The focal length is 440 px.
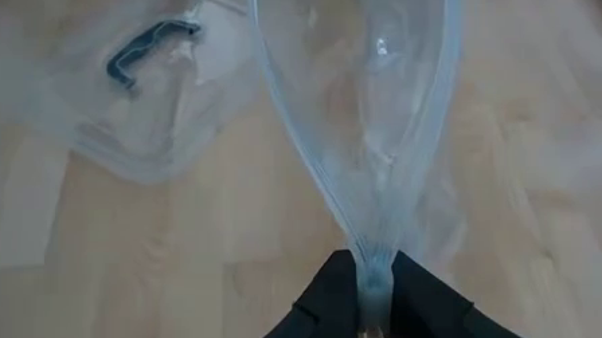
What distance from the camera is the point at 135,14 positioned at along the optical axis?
0.480 meters

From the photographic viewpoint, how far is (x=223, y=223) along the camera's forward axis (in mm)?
343

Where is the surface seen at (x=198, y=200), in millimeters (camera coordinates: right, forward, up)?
(-82, 354, -26)

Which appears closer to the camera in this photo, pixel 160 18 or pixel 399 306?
pixel 399 306

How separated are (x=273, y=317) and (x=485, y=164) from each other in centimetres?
22.9

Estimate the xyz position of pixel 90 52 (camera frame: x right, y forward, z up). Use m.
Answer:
(-0.205, 0.445, 0.113)

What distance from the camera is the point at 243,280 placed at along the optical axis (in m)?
0.315

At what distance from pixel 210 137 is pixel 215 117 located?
23 mm

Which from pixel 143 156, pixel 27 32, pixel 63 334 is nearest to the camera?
pixel 63 334

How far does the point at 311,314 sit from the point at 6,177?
37.7 cm

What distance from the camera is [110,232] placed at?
0.336m

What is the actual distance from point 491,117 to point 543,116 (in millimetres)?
55

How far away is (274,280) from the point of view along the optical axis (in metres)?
0.316

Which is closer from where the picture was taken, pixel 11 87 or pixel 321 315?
pixel 321 315

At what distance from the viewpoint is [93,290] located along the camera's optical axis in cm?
31.0

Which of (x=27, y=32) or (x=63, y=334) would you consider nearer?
(x=63, y=334)

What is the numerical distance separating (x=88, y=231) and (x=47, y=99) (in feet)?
0.486

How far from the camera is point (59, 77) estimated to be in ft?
1.397

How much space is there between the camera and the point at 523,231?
0.343 m

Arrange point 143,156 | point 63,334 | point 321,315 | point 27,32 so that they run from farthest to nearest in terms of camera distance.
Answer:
point 27,32 → point 143,156 → point 63,334 → point 321,315

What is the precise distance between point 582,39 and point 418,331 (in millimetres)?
550

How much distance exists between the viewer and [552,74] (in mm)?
453

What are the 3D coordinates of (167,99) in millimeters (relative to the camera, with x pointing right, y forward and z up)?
(-122, 412, 63)
